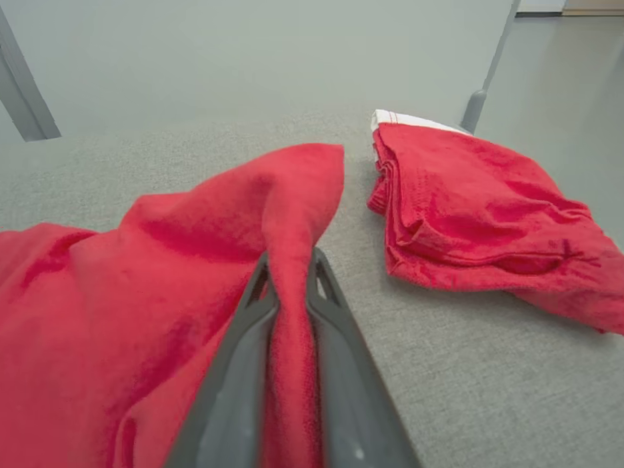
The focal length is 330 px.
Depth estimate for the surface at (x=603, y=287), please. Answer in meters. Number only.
0.185
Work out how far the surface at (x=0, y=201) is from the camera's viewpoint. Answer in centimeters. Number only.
24.5
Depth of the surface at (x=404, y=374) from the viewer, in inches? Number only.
7.1
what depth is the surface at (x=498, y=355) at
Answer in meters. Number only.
0.194
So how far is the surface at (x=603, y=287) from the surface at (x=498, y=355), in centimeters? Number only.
6.4
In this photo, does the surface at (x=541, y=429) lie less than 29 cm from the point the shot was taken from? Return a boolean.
true
